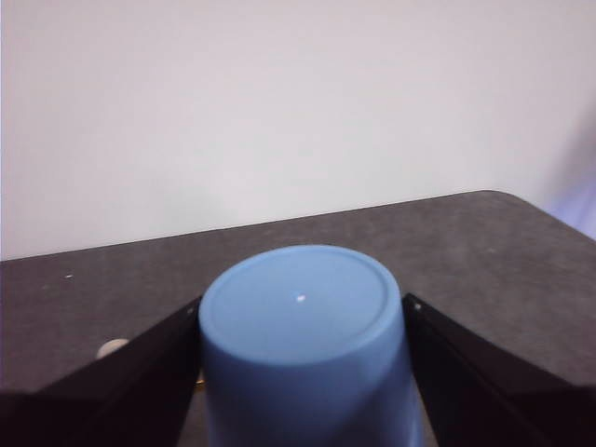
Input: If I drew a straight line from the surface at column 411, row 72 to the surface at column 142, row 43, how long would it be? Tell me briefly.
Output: Approximately 0.374 m.
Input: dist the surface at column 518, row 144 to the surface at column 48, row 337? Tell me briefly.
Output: Roughly 0.786 m in a straight line.
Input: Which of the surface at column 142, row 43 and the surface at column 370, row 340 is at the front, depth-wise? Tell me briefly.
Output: the surface at column 370, row 340
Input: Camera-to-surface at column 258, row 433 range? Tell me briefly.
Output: Close to 0.100 m.
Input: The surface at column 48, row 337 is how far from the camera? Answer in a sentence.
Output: Its depth is about 0.441 m.
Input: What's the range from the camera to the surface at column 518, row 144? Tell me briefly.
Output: 0.782 m.
